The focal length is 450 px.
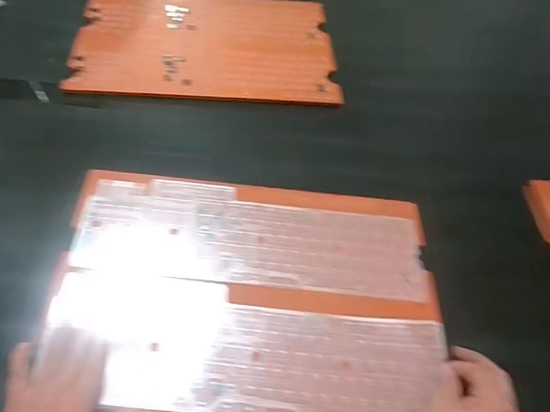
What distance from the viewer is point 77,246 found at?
0.50 m

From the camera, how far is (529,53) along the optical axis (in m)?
1.06

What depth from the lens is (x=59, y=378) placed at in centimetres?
40.6

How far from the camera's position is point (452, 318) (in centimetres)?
110.0

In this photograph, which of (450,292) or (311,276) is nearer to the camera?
(311,276)

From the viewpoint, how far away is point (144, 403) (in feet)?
1.40

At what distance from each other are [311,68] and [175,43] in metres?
0.23

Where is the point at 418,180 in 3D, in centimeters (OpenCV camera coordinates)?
(35.5, -6.9, 117.6)

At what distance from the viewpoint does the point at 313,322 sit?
50.2 cm

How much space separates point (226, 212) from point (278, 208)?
68mm

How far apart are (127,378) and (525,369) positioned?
84.5cm

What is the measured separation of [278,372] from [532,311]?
71.3 cm

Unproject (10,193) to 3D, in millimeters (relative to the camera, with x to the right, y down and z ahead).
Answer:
(-340, -16, 539)

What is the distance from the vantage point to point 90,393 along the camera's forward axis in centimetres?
41.1

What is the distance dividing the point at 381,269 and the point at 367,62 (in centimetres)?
79.0

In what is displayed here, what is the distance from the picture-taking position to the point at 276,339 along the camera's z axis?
49.1cm

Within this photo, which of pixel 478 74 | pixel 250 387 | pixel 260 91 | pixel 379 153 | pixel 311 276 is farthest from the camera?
pixel 379 153

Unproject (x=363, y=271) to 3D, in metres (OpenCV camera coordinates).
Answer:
(0.100, 0.074, 0.549)

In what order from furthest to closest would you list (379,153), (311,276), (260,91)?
(379,153), (260,91), (311,276)

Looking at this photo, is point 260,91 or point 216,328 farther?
point 260,91

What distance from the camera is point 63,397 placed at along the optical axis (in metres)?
0.40

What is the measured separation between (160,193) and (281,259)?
0.17m

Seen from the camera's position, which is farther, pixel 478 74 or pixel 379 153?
pixel 379 153
